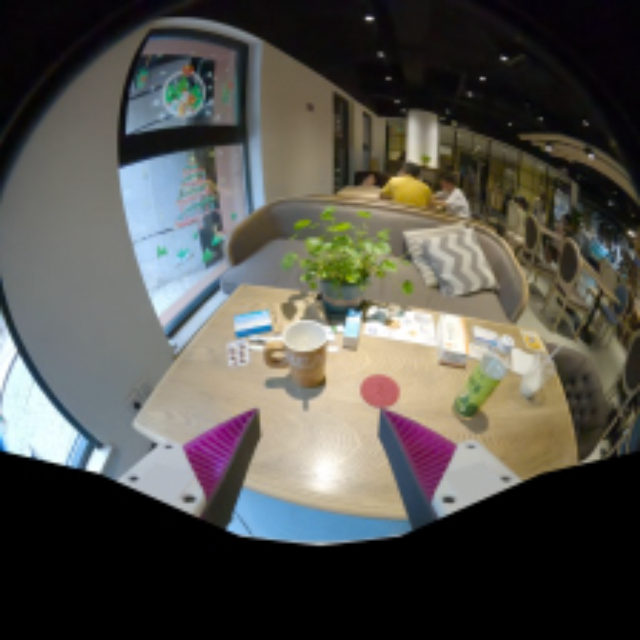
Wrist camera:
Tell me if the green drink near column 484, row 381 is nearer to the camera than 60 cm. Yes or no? Yes.
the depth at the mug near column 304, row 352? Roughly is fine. 18 in.
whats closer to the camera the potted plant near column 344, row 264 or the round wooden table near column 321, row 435 The round wooden table.
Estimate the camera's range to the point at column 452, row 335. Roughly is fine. 24 in.
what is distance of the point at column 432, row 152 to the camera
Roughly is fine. 145 in.
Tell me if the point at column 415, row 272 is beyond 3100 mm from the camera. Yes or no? No.
